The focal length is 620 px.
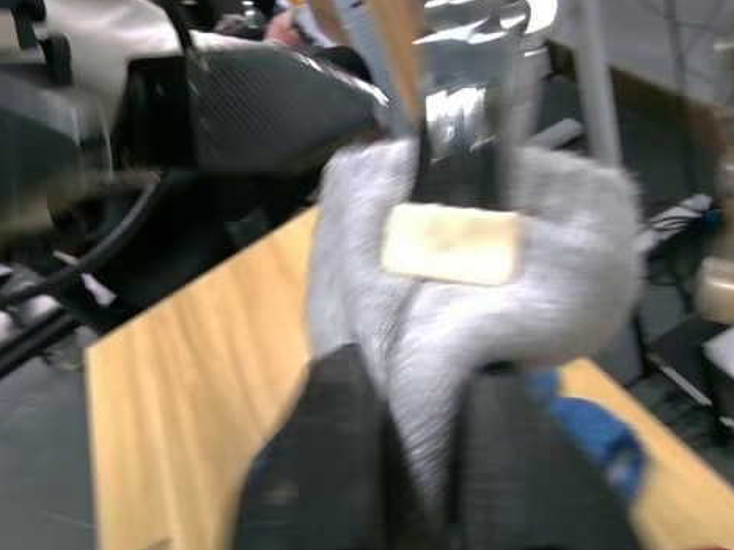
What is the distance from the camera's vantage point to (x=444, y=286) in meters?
0.090

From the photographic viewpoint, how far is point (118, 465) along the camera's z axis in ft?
1.332

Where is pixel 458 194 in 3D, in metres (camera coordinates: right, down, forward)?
(0.014, -0.013, 0.099)

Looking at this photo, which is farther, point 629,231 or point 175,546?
point 175,546

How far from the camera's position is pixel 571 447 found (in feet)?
0.235

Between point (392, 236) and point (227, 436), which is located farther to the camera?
point (227, 436)

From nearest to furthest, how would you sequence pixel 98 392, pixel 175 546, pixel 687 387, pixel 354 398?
pixel 354 398
pixel 175 546
pixel 98 392
pixel 687 387

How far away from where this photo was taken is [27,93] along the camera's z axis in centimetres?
10.0

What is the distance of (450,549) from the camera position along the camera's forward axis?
0.261 feet

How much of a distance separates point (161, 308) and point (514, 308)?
0.496 meters

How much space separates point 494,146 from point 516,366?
0.034 metres

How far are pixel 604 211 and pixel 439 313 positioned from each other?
0.099 ft

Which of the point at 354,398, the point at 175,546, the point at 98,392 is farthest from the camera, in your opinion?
the point at 98,392

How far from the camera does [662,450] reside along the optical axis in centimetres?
27.9

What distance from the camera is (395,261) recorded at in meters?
0.095

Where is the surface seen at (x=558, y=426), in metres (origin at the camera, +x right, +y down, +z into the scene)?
(0.023, 0.018, 0.075)

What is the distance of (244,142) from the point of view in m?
0.148

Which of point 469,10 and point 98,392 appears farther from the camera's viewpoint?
point 98,392

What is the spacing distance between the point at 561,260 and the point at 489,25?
0.038 m

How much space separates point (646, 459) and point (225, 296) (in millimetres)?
348

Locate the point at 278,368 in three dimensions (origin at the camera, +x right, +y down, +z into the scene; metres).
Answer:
(-0.061, 0.065, 0.422)

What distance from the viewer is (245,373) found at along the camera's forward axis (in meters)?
0.431

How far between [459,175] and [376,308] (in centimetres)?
2.5
